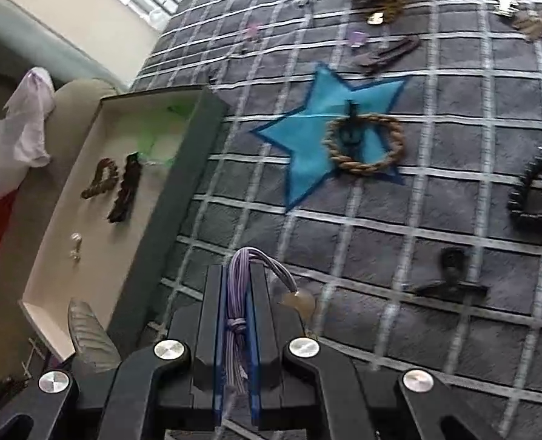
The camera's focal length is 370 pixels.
From the viewpoint, the surface at (171, 49) is farther than the surface at (450, 105) by approximately 22.3 centimeters.
Judging by eye, the surface at (110, 303) is 33.3 centimeters from the camera.
Along the camera's viewing axis, the surface at (368, 151) is 24.8 centimeters out.
Of the surface at (207, 336) and the surface at (539, 131), the camera is closer to the surface at (207, 336).
Taking depth into account, the surface at (308, 246) and the surface at (110, 303) are 20.8 centimeters apart.
The picture puts the surface at (308, 246) at a depth of 24.8 centimeters.
